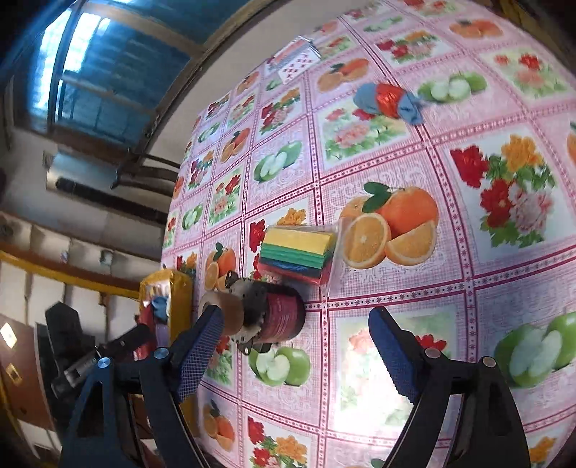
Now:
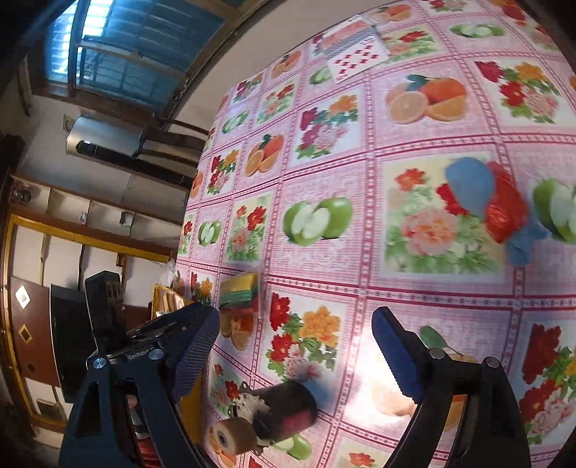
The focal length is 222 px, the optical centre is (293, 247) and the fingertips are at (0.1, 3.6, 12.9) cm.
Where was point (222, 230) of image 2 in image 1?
[204, 209]
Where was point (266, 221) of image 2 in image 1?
[240, 181]
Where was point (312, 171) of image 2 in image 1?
[272, 137]
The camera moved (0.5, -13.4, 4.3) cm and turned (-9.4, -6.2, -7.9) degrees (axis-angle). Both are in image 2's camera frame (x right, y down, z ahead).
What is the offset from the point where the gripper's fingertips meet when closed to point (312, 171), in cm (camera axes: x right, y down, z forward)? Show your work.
Same point in image 1: (272, 137)
Lens distortion: too large to triangulate
Estimated depth ≈ 23.8 cm
Right of the camera ≈ 2.1 cm
Down from the camera ≈ -8.6 cm
From the fingertips = (right, down, depth) - fingertips = (2.1, -8.6, 23.8) - (0.1, 3.6, 12.9) = (2.0, -12.2, 10.9) cm
Between the fingers? no
